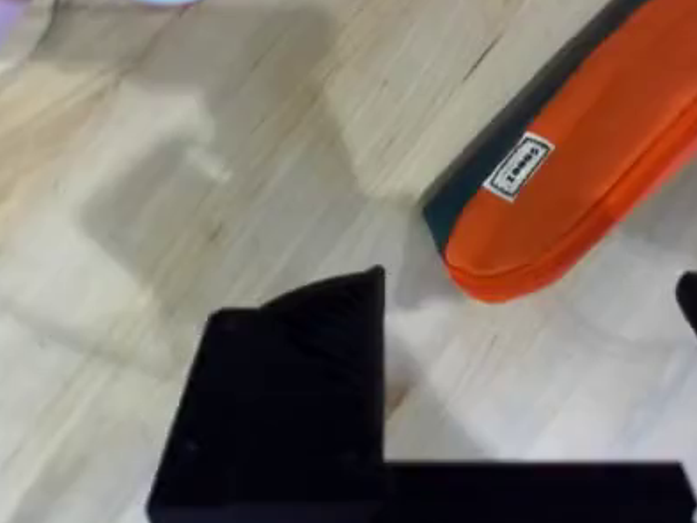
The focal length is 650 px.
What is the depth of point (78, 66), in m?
0.31
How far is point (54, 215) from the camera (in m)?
0.32
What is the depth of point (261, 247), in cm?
34.7
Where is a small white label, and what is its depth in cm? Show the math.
Location: (516, 169)
Opposite edges: (497, 194), (541, 137)
Span in the image = sqrt((541 - 497)^2 + (194 - 137)^2) = 72 px
Physical span ≈ 3.7 cm
Depth = focal length * physical span / span in the image = 650 * 3.7 / 72 = 33.4 cm
